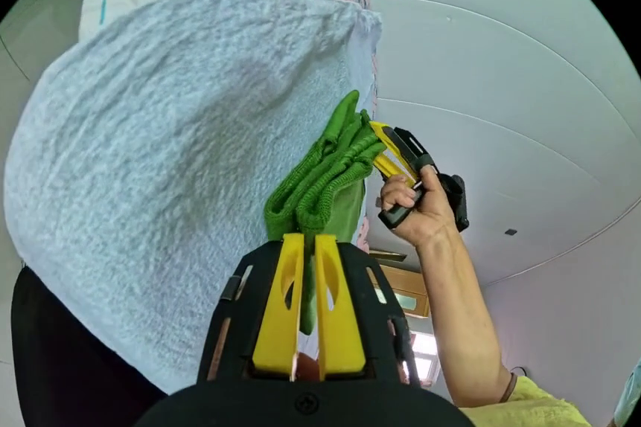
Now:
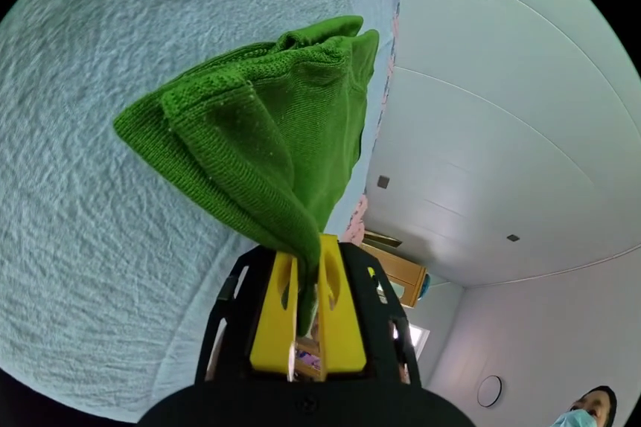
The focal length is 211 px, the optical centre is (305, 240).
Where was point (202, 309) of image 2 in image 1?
hidden
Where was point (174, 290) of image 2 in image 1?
hidden
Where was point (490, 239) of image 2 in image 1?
[489, 238]
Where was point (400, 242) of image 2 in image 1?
[404, 256]
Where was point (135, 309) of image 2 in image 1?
hidden
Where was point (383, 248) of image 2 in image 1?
[389, 263]
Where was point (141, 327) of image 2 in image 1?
hidden
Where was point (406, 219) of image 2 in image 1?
hidden
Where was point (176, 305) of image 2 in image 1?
hidden
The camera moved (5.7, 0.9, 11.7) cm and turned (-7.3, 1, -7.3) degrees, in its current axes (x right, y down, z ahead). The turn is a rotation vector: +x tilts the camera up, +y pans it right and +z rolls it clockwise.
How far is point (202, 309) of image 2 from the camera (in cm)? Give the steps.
Match in image 1: hidden, so can't triangulate
Depth by eye ≈ 20.7 cm
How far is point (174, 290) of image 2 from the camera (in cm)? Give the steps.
Match in image 1: hidden, so can't triangulate
Depth by eye ≈ 16.0 cm
